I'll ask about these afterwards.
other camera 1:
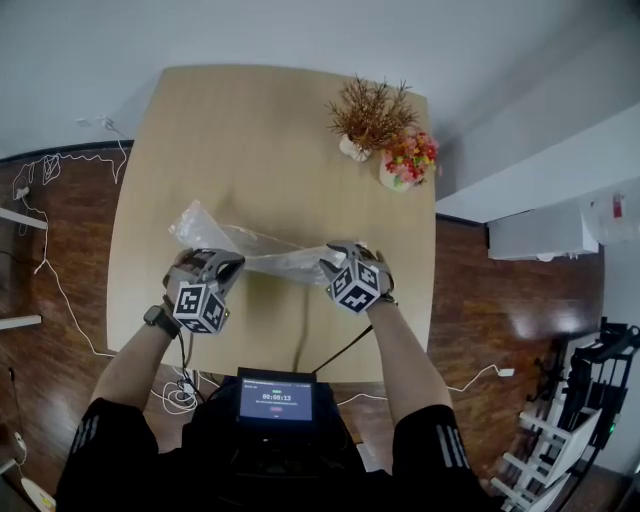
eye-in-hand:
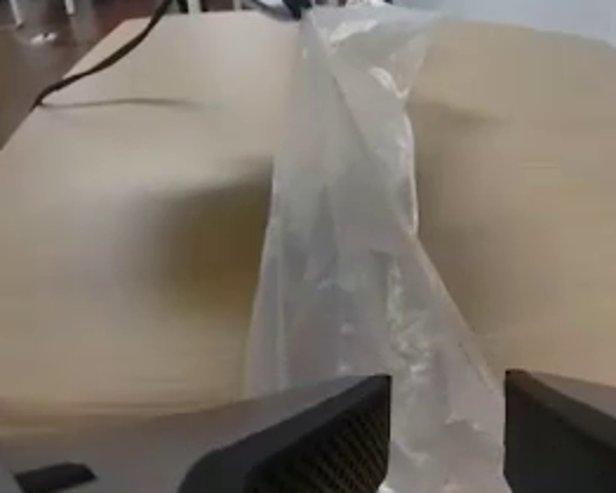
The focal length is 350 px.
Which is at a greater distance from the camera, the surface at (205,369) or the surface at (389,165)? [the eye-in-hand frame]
surface at (389,165)
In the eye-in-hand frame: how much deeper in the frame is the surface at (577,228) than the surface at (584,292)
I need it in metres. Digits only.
0.033
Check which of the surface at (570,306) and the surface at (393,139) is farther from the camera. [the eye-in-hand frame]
surface at (393,139)
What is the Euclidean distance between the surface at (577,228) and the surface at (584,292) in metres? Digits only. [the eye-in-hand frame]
0.063
